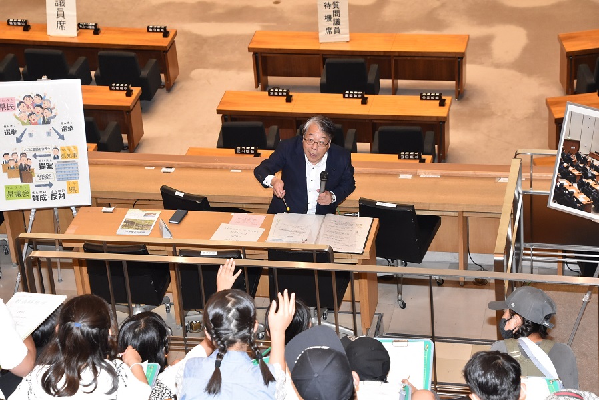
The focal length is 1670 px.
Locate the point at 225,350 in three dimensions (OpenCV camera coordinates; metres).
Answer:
(-0.26, 0.53, 5.93)

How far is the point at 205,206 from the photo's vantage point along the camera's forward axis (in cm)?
1177

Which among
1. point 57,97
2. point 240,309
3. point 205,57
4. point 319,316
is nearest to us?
point 240,309

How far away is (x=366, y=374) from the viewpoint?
662 cm

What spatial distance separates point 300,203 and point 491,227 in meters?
2.33

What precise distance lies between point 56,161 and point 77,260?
703 mm

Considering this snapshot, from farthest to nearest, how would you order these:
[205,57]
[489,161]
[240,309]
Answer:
1. [205,57]
2. [489,161]
3. [240,309]

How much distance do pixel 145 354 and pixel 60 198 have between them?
477 cm

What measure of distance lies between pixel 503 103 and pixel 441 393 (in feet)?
31.4

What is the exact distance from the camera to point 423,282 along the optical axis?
1251 centimetres

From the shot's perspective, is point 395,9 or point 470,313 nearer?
point 470,313

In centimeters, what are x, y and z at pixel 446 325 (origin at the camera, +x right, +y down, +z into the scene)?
(103, 88, 1166)

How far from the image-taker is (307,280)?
10.6 m

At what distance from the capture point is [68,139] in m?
11.4

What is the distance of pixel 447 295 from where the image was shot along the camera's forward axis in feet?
40.0

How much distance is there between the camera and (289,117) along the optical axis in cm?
1666

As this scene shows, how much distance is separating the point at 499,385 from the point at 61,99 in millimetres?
5978

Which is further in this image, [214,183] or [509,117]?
[509,117]

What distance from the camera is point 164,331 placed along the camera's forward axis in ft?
23.1

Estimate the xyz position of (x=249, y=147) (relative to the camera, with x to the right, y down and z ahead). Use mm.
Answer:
(-438, -461, 14722)

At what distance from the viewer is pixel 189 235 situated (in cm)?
1112

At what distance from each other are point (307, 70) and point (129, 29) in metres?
2.25
